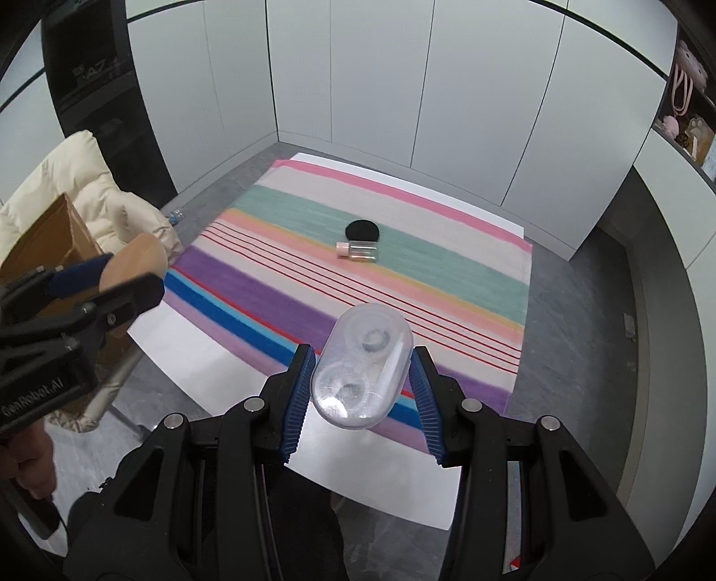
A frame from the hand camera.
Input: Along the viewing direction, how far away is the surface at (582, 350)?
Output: 0.806 meters
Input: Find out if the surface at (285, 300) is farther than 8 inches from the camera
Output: yes
